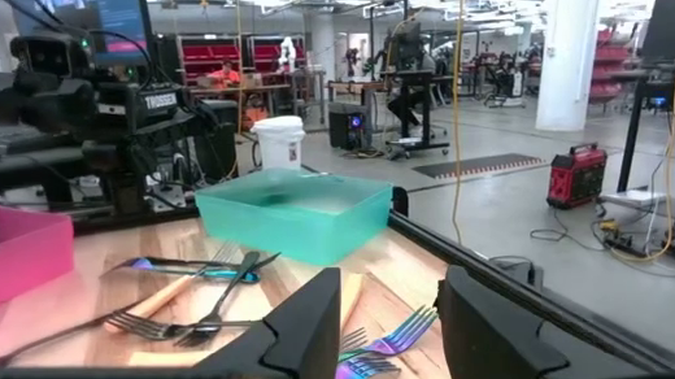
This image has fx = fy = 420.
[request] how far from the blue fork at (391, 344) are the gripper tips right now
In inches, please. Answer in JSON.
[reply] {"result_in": 11}
